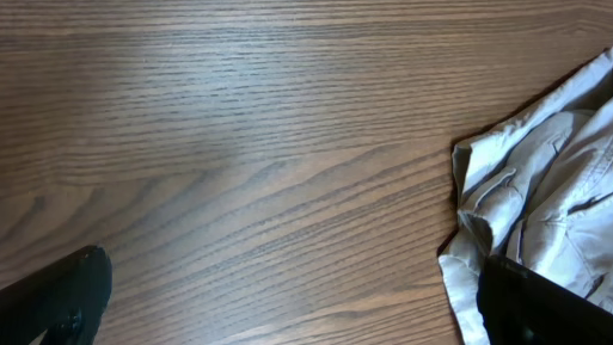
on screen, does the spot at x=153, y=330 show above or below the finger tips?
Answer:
below
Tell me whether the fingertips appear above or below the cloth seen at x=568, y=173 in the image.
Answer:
below
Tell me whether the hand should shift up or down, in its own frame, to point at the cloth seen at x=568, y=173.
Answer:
down
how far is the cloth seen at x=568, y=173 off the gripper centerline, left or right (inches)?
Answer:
9.6 to the right
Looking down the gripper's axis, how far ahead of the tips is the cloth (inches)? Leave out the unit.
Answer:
8.9
